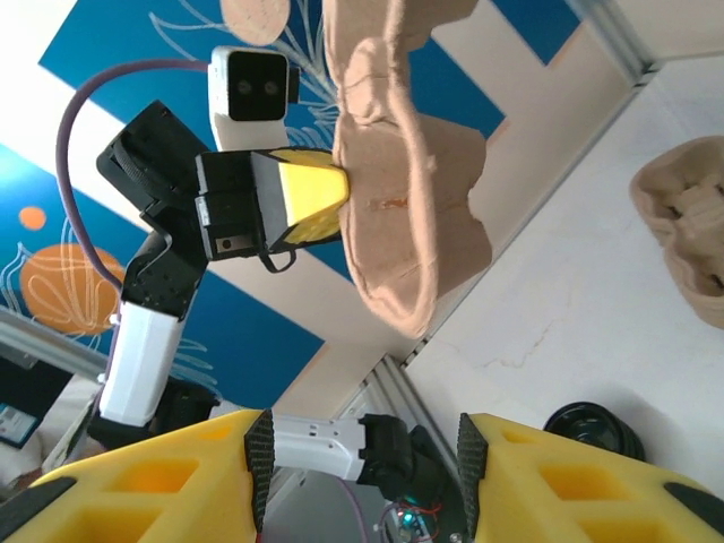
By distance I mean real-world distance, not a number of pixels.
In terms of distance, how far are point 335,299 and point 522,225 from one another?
14.80 inches

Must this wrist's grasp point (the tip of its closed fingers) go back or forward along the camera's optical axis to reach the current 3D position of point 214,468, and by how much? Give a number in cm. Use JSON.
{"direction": "back", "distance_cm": 2.7}

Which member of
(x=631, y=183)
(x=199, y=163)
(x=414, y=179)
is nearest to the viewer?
(x=414, y=179)

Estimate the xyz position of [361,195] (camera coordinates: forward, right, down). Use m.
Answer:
(0.236, 0.001, -0.041)

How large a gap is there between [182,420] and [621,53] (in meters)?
0.934

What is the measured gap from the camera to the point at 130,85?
0.642 metres

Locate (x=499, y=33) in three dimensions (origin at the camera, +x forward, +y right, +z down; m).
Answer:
(0.748, 0.237, -0.404)

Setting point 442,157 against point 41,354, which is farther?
point 41,354

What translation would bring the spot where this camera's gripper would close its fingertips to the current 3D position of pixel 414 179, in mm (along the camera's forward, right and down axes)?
(60, 18, -65)

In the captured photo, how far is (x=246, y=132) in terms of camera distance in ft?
0.939

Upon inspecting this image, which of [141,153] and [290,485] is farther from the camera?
[290,485]

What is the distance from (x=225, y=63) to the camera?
260 mm

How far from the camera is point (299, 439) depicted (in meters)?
0.531

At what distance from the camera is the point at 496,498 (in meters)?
0.072

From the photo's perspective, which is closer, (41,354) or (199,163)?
(199,163)

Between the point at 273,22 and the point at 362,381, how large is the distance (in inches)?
26.31

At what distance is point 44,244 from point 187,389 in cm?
37.3

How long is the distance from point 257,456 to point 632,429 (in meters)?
0.513

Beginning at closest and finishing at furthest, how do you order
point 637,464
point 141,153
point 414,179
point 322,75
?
point 637,464, point 414,179, point 141,153, point 322,75

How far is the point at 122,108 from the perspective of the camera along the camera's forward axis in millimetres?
650

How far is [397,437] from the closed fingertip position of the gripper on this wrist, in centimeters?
51.4

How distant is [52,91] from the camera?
0.620 meters

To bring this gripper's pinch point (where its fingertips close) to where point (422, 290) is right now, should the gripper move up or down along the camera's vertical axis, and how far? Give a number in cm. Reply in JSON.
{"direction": "up", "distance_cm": 2.7}

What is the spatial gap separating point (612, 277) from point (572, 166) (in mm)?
298

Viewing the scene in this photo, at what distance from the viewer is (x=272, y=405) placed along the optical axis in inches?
34.88

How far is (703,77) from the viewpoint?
26.28 inches

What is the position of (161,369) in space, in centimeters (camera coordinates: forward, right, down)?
(40.1, -18.0, 8.9)
